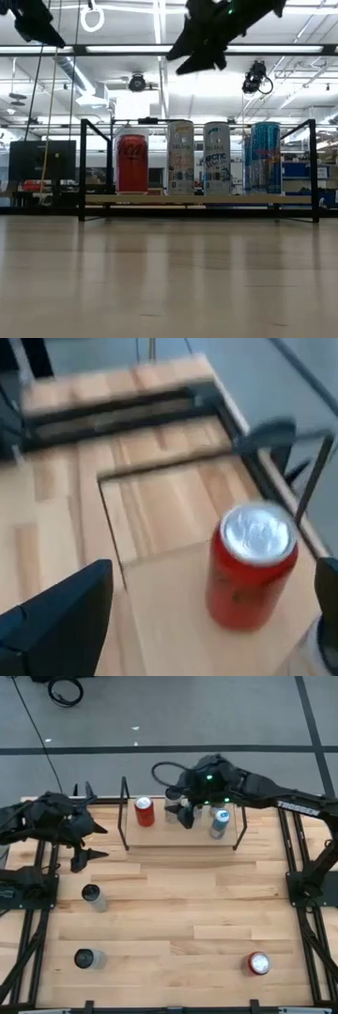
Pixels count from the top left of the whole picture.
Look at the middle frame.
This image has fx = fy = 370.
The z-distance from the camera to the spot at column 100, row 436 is 59cm.
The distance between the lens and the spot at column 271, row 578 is 27cm.
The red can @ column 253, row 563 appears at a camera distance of 26cm.
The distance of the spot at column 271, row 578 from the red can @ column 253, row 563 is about 2cm.
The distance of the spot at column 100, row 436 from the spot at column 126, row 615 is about 29cm.
